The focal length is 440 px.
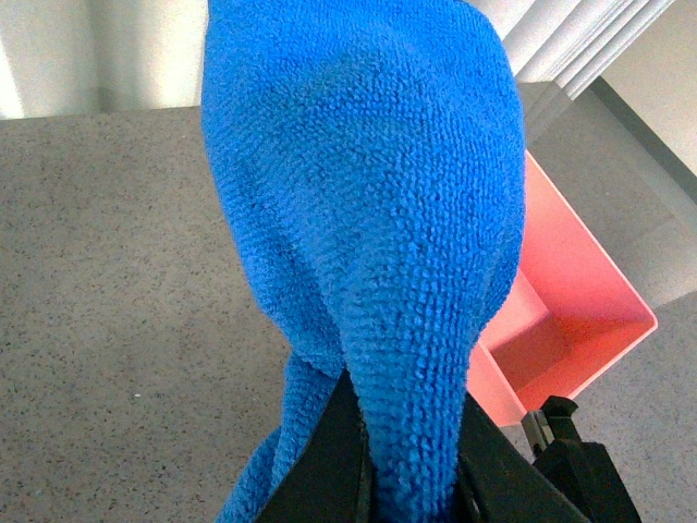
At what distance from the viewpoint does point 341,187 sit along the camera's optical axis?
85 mm

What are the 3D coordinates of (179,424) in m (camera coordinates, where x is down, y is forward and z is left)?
(0.121, 0.335, 0.131)

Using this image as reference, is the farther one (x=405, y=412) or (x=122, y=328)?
(x=122, y=328)

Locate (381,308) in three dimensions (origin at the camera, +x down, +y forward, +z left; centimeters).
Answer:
(0.7, 7.0, -0.5)

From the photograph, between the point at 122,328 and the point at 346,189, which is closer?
the point at 346,189

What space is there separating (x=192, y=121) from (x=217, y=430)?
35.1 cm

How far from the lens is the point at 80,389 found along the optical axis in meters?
0.321

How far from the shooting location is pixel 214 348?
377mm

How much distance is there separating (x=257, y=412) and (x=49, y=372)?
0.519ft

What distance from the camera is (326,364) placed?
0.104m

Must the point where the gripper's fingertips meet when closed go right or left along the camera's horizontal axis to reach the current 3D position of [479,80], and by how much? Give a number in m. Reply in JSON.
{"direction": "right", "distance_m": 0.025}

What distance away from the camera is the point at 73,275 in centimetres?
36.1

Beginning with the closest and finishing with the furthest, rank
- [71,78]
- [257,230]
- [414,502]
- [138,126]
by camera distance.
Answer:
[414,502]
[257,230]
[71,78]
[138,126]

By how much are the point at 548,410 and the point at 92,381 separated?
33.6cm

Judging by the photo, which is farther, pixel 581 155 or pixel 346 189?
pixel 581 155

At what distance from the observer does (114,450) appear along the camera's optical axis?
310mm

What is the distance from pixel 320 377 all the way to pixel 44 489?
0.288 meters

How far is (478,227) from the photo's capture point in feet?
0.257

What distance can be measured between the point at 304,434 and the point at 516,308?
0.487 meters

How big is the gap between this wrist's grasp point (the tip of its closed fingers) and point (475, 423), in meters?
0.034

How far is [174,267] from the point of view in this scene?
40.2 cm

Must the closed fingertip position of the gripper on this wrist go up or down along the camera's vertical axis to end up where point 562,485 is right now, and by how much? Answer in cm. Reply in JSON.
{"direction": "down", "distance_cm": 9.4}

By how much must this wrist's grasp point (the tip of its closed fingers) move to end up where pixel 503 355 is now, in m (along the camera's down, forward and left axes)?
(0.077, 0.384, -0.166)

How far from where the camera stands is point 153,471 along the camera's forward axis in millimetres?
312

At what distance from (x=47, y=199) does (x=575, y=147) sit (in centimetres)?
90.2

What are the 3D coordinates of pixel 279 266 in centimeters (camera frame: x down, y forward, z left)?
(0.0, 10.2, 1.6)

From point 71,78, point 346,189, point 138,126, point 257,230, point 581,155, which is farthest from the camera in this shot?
point 581,155
